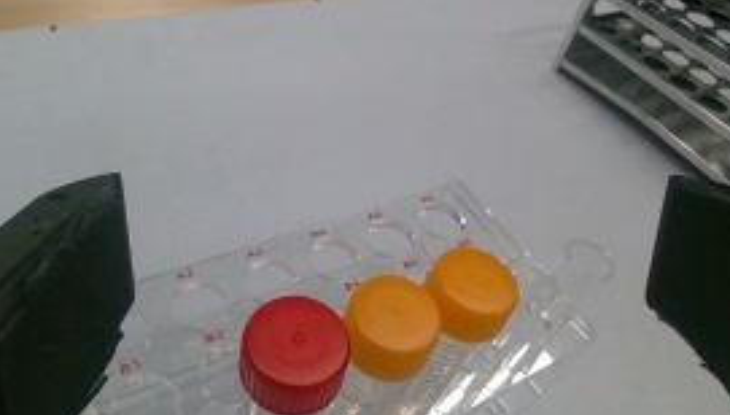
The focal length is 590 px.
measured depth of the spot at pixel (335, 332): 11cm.
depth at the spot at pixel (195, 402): 16cm.
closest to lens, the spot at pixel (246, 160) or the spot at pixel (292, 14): The spot at pixel (246, 160).
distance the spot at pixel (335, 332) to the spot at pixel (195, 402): 6cm.
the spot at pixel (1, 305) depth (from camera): 6cm.
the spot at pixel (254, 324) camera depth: 11cm.
